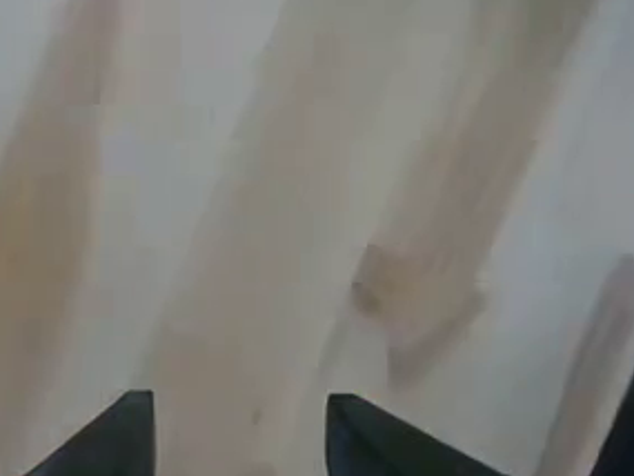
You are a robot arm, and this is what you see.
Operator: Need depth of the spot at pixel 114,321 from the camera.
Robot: About 6.3 in.
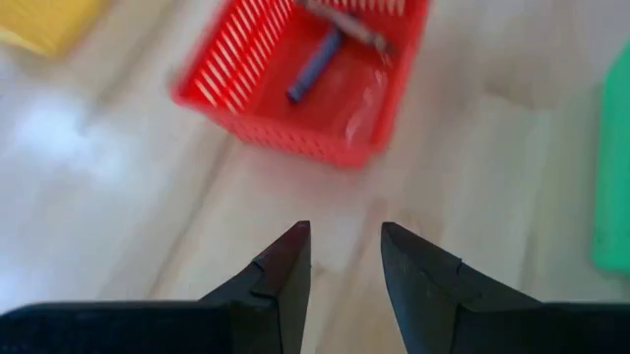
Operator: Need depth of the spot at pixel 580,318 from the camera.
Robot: About 1.4 in.
